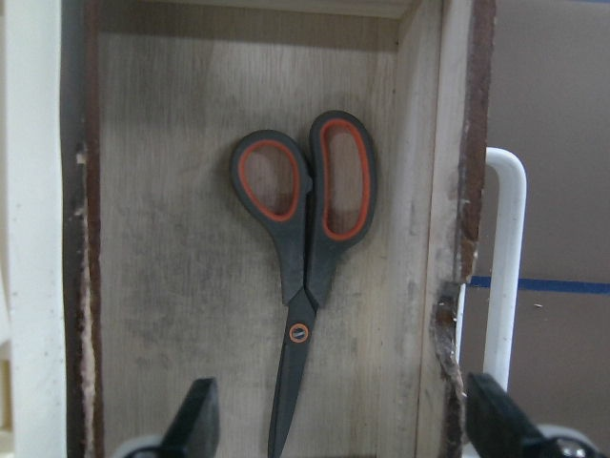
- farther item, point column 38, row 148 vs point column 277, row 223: point column 277, row 223
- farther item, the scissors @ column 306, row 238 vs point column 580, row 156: point column 580, row 156
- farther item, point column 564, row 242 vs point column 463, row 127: point column 564, row 242
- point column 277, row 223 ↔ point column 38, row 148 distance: 12 centimetres
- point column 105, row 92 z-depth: 23 centimetres
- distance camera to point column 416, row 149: 22 centimetres
